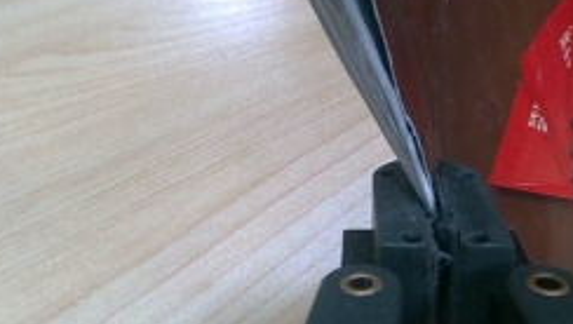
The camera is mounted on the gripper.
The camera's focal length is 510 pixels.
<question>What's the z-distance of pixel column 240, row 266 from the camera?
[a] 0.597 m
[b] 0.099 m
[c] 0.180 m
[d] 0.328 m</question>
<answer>[c] 0.180 m</answer>
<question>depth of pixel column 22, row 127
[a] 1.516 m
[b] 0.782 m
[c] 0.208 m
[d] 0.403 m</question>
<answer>[c] 0.208 m</answer>
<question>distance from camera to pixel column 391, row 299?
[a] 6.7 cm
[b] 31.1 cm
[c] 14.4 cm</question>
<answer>[a] 6.7 cm</answer>
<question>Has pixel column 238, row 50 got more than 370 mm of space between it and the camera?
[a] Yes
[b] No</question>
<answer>[b] No</answer>
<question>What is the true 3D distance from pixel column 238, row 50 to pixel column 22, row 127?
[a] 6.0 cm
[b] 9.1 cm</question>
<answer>[b] 9.1 cm</answer>
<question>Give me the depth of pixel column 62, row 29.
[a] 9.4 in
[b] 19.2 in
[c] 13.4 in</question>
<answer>[a] 9.4 in</answer>
